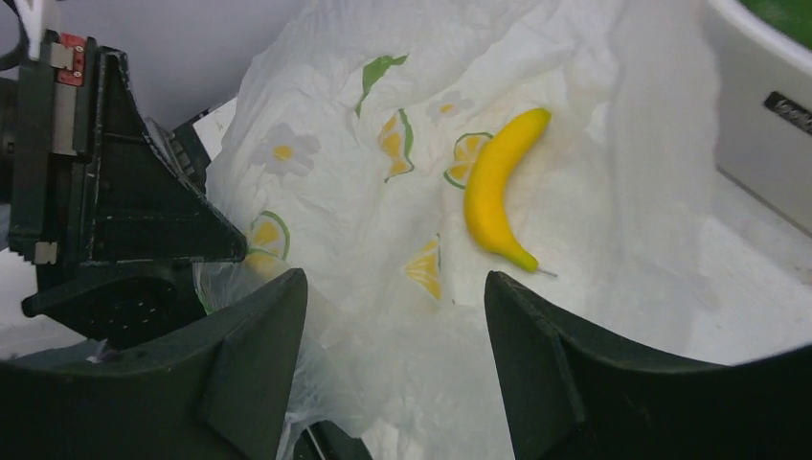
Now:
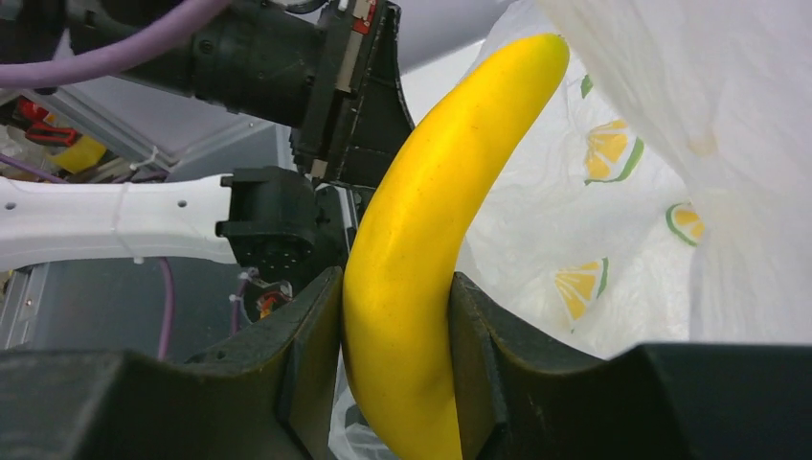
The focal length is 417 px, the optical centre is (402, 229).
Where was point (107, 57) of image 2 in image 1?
moved
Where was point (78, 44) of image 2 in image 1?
moved
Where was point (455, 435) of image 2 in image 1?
moved
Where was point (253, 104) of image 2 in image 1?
moved
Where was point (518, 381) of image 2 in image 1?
on the gripper
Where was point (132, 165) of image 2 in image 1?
out of view
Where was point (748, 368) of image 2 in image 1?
on the gripper
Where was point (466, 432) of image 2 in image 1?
on the gripper
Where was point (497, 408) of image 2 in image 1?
on the gripper
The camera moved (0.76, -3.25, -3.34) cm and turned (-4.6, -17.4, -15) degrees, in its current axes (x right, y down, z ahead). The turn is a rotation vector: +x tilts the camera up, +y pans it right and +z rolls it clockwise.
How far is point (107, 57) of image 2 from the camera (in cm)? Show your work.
Same point in image 1: it moved, so can't triangulate
Depth by eye ≈ 16.6 cm
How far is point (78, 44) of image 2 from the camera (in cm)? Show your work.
Same point in image 1: it moved, so can't triangulate
Depth by eye ≈ 18.0 cm
